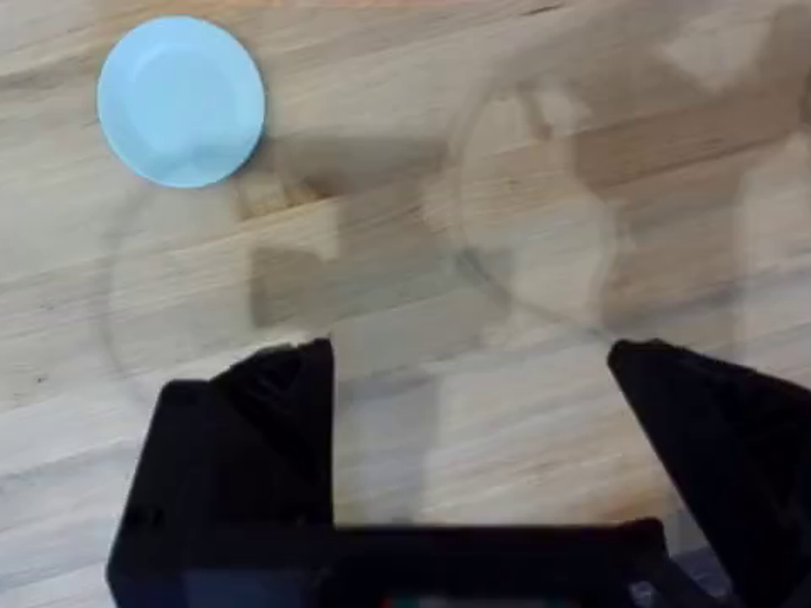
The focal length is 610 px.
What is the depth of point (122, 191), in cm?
44.2
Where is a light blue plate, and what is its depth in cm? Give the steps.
Pixel: (181, 102)
Opposite edges: (98, 102), (264, 102)
Span in pixels = 264 - 98 = 166 px
Physical span ≈ 11.4 cm
Depth = focal length × physical span / span in pixels = 610 × 11.4 / 166 = 41.9 cm
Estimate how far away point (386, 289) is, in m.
0.465
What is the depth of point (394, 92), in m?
0.444
